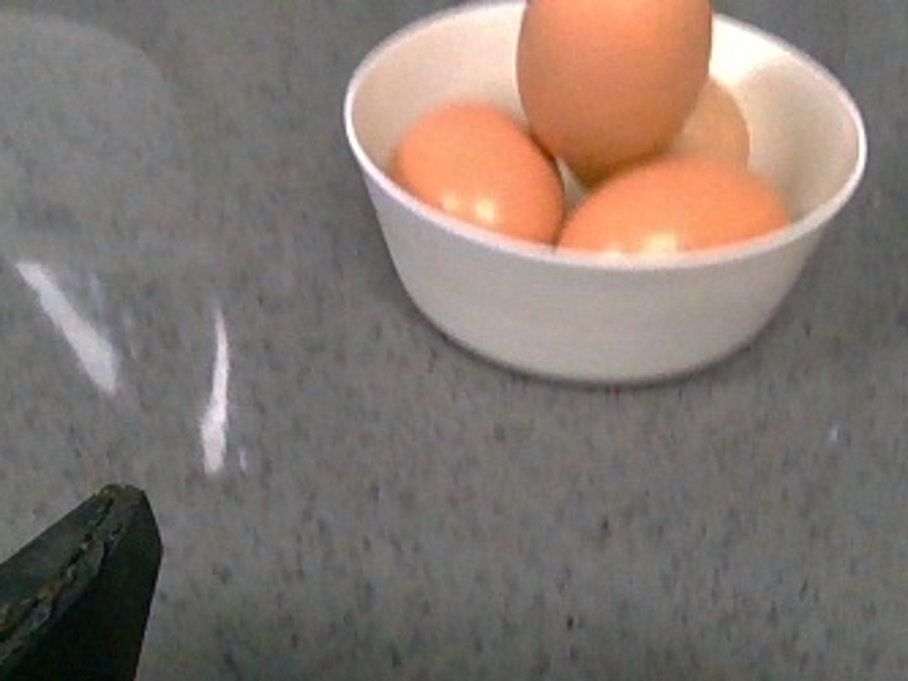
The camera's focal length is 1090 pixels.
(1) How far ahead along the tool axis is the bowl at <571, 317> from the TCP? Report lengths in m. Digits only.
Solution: 0.113
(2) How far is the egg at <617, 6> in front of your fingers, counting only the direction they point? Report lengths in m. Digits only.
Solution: 0.148
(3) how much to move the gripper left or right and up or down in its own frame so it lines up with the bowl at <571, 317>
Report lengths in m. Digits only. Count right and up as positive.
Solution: 0.008, -0.049
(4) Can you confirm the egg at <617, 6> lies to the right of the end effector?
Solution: yes
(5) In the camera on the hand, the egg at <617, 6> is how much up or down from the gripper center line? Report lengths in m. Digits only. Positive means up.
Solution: 0.006
